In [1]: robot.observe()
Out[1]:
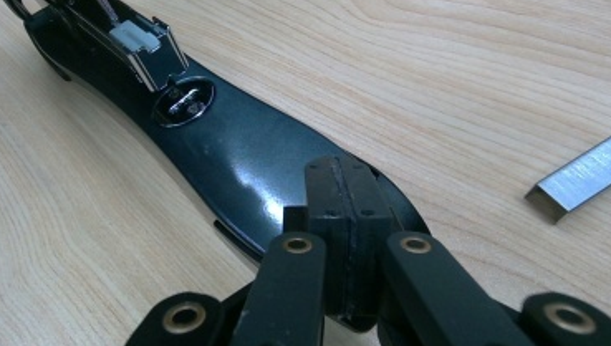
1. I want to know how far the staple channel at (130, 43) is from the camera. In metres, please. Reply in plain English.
The staple channel at (130, 43) is at a depth of 0.123 metres.
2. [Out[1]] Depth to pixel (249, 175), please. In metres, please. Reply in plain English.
From where the picture was taken, pixel (249, 175) is about 0.125 metres away.
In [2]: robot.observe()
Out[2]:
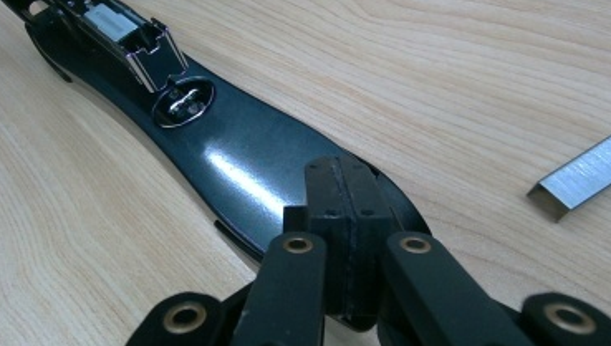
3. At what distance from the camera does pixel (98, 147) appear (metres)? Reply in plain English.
The scene depth at pixel (98, 147) is 0.161 metres.
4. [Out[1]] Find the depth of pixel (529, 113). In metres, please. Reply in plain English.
The distance between the lens and pixel (529, 113) is 0.142 metres.
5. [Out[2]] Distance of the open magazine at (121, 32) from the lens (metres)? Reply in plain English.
In camera coordinates, the open magazine at (121, 32) has a depth of 0.126 metres.
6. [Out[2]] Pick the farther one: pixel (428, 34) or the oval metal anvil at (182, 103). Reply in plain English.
Comparing the oval metal anvil at (182, 103) and pixel (428, 34), the more distant object is pixel (428, 34).
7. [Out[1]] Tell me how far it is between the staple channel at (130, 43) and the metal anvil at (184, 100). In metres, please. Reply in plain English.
distance from the staple channel at (130, 43) to the metal anvil at (184, 100) is roughly 0.029 metres
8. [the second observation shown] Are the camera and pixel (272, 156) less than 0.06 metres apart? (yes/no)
no
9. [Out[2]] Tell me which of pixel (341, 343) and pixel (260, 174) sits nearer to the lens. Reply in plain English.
Weighing pixel (341, 343) against pixel (260, 174) for camera distance, the nearer is pixel (341, 343).
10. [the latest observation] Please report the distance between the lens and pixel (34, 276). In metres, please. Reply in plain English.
Pixel (34, 276) sits 0.132 metres from the camera.
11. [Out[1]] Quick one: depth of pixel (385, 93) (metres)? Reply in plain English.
Pixel (385, 93) appears at a camera distance of 0.157 metres.
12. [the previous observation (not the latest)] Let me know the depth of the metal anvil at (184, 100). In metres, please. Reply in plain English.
The metal anvil at (184, 100) lies at roughly 0.145 metres from the camera.
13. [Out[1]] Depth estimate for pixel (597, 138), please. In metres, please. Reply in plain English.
From the lens, pixel (597, 138) is about 0.133 metres away.
